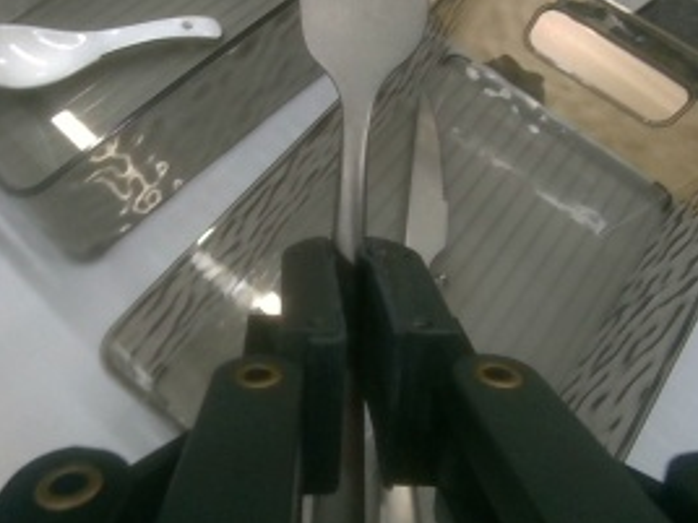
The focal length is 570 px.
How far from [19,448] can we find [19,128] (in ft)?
0.528

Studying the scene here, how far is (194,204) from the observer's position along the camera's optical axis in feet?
0.924

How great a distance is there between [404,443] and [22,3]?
341 millimetres

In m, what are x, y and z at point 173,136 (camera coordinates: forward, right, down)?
(0.241, -0.077, -0.055)

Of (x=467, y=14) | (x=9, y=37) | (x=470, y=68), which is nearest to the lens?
(x=9, y=37)

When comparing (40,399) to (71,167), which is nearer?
(71,167)

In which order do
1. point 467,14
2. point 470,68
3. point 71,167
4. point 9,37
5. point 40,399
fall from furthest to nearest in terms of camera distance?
point 470,68, point 467,14, point 9,37, point 40,399, point 71,167

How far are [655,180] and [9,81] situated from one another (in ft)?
1.138

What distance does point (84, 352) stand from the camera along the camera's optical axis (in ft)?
0.816

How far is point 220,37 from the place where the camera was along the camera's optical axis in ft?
1.041

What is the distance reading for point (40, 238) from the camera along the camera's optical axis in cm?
26.4

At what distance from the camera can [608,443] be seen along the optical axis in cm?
20.7

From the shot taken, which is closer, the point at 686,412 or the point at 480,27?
the point at 686,412

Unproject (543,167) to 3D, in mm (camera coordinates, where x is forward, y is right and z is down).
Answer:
(322, 106, -52)

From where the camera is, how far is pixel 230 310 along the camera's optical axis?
0.263 meters

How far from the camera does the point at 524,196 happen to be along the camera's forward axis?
314 mm

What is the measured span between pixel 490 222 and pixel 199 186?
0.503 feet

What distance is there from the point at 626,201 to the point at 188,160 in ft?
0.770

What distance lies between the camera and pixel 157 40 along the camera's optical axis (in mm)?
297

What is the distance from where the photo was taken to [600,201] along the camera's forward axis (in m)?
0.319

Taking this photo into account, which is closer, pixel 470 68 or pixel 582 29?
pixel 582 29

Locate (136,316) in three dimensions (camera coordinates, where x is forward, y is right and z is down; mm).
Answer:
(186, -72, 18)

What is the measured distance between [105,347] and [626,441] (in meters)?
0.174
